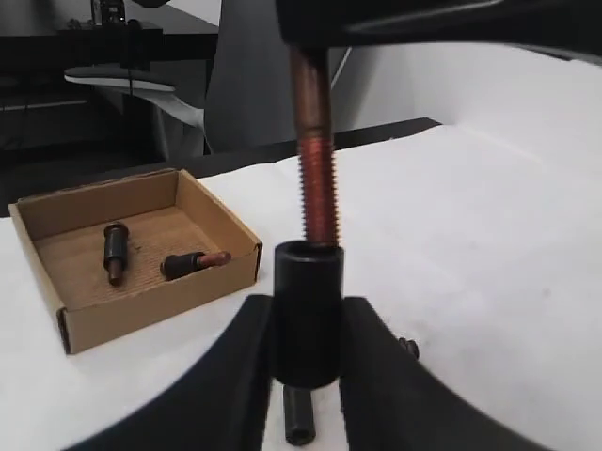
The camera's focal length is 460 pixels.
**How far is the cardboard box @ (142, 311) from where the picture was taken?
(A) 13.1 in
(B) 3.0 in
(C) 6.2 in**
A

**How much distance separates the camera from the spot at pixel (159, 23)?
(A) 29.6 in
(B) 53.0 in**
B

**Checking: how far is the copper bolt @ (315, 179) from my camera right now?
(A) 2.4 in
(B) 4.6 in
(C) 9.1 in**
B

